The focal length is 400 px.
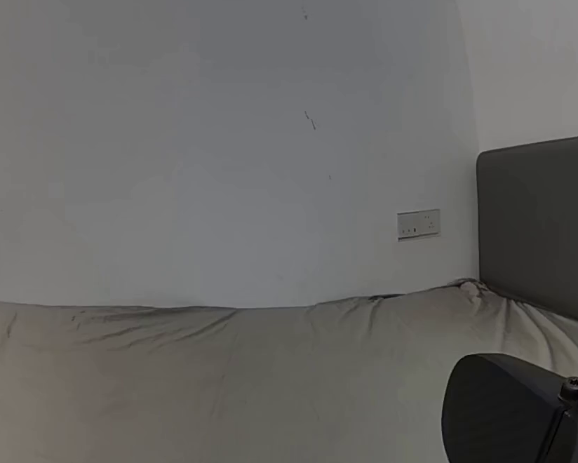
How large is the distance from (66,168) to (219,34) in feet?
2.435

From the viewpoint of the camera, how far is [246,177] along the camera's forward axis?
1360mm

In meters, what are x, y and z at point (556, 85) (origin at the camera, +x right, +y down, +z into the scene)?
(0.833, -0.390, 0.999)

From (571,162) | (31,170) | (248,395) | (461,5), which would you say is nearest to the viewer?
(248,395)

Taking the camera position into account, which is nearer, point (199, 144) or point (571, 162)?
point (571, 162)

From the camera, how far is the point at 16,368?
807 millimetres

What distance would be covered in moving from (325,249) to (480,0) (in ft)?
3.639

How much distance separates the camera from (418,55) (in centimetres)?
139.9

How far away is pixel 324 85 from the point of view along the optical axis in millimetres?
1362

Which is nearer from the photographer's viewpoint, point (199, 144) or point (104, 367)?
point (104, 367)

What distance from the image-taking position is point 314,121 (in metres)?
1.371

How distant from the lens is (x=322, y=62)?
135.0cm

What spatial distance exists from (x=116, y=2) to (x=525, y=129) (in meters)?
1.540

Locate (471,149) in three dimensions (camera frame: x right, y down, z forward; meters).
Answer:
(0.726, -0.294, 1.467)

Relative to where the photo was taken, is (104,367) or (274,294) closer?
(104,367)

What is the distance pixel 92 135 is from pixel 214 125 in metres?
0.444

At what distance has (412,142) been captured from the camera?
1.430 metres

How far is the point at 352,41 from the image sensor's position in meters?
1.358

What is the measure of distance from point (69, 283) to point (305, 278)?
0.857m

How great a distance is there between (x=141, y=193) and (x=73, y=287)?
44.3 cm

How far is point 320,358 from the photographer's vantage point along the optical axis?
0.993 m

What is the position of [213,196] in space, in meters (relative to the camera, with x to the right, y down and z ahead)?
(-0.258, -0.120, 1.351)

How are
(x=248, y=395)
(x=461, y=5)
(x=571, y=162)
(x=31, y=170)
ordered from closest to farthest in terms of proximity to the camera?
(x=248, y=395) < (x=571, y=162) < (x=31, y=170) < (x=461, y=5)
